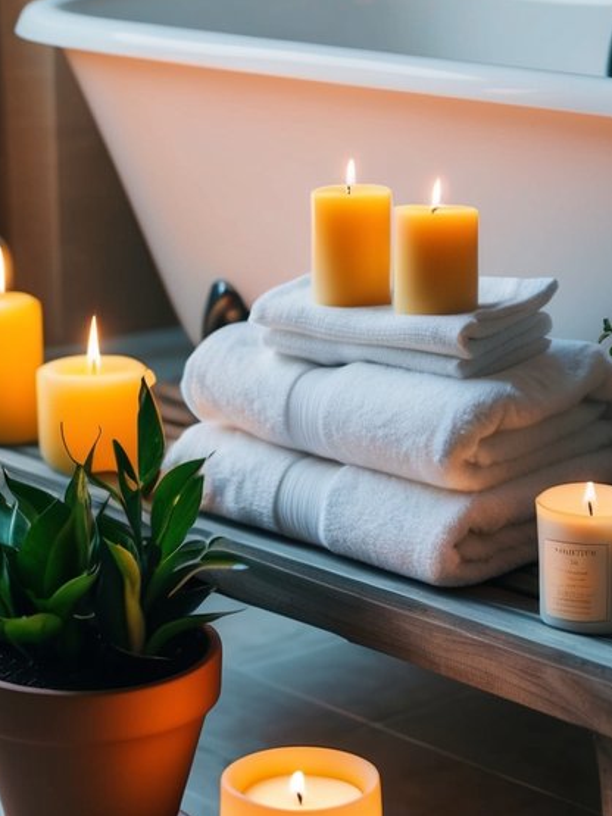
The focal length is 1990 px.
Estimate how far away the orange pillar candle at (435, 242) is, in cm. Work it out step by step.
Edge pixels: (436, 183), (435, 316)
Real span ≈ 12.2 cm
Span in the image = √((436 - 435)² + (316 - 183)²) = 133 px
Depth = focal length × real span / span in the image = 1990 × 12.2 / 133 = 182.5 cm
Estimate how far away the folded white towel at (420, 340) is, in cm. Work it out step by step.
Edge pixels: (249, 320), (551, 320)
Real span ≈ 28.0 cm
Span in the image = 551 - 249 = 302 px
Depth = focal length × real span / span in the image = 1990 × 28.0 / 302 = 184.5 cm
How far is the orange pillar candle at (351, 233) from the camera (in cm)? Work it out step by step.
Edge pixels: (350, 159), (350, 307)
Real span ≈ 14.3 cm
Span in the image = 307 - 159 = 148 px
Depth = focal length × real span / span in the image = 1990 × 14.3 / 148 = 192.3 cm
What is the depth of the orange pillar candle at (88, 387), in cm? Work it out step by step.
Edge pixels: (92, 318), (92, 473)
Real span ≈ 15.8 cm
Span in the image = 473 - 318 = 155 px
Depth = focal length × real span / span in the image = 1990 × 15.8 / 155 = 202.9 cm
